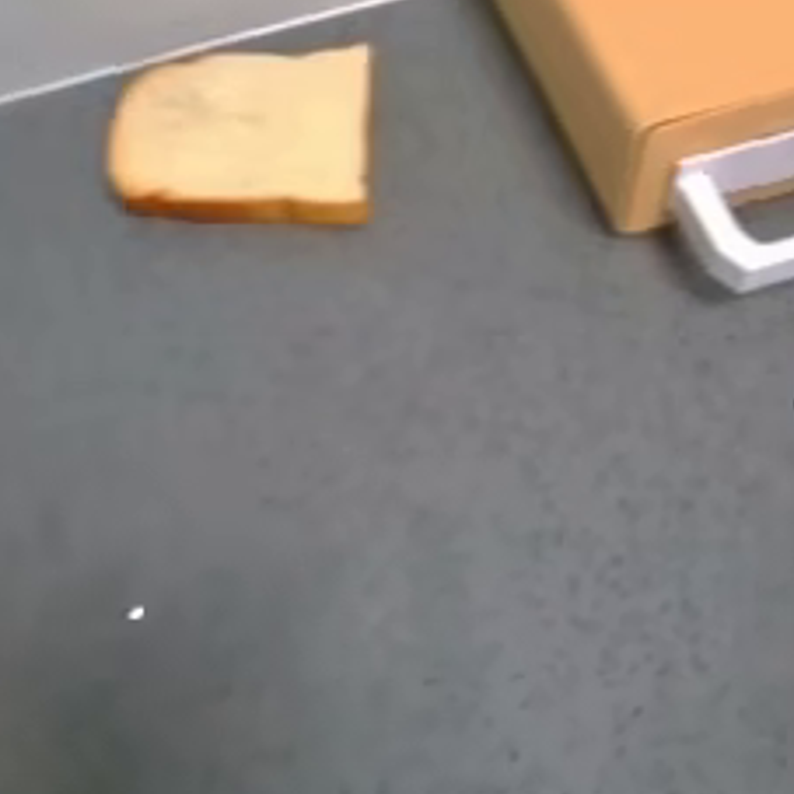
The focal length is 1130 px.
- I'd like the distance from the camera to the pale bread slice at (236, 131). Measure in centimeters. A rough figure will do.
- 58 cm
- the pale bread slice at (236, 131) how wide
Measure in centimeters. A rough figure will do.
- 13 cm
